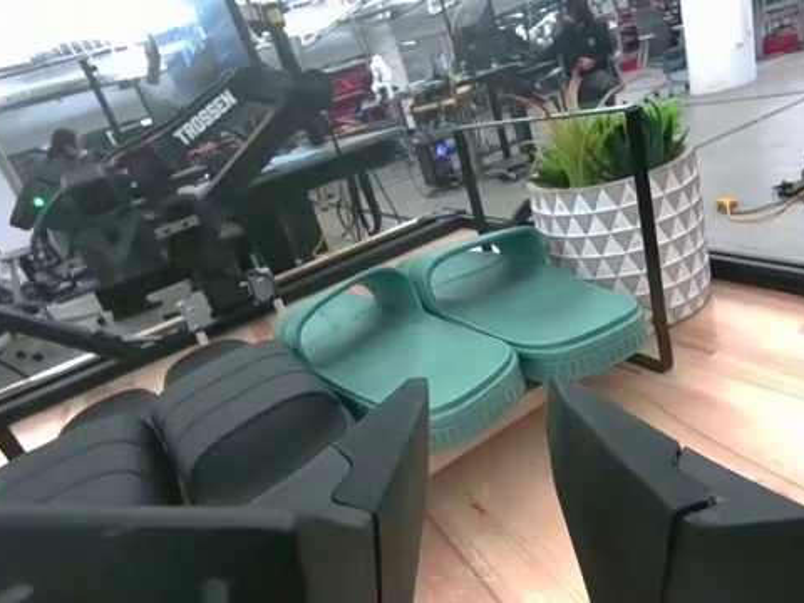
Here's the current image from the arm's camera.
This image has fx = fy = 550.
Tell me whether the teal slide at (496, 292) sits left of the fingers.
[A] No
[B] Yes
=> [A] No
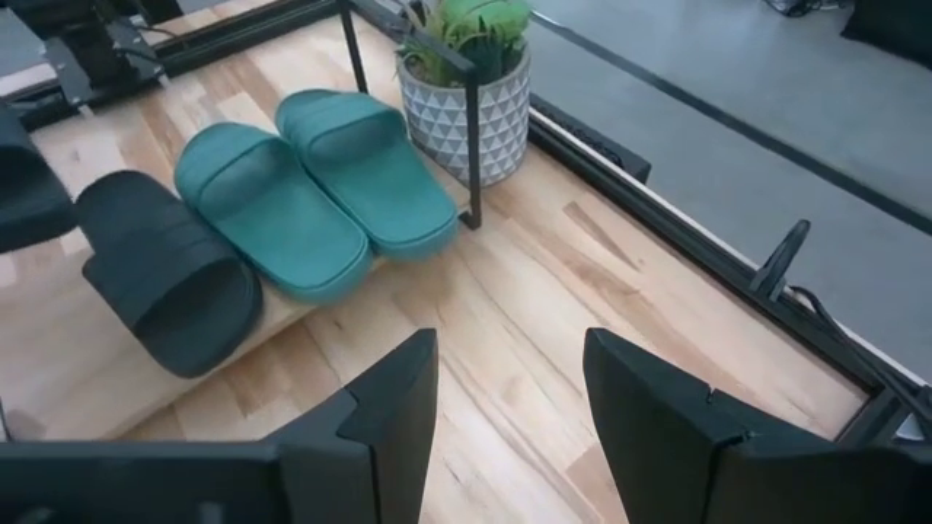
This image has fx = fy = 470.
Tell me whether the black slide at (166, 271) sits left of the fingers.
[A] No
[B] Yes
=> [B] Yes
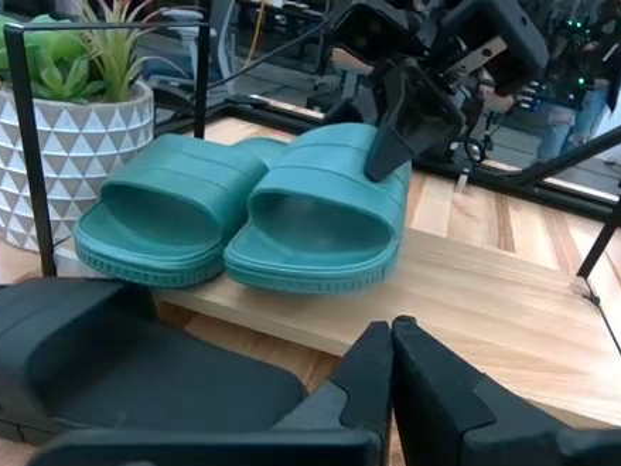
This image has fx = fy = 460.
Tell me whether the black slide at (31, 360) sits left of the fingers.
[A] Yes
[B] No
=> [A] Yes
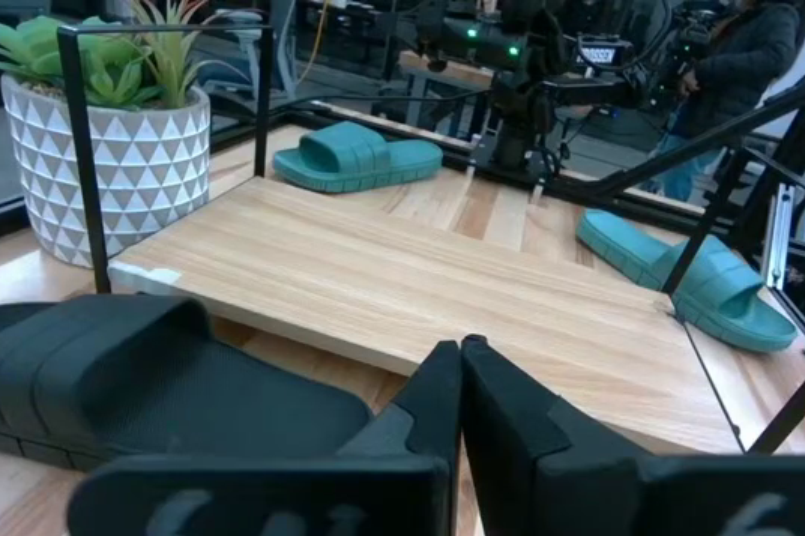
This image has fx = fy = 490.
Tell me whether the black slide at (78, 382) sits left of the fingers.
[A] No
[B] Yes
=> [B] Yes
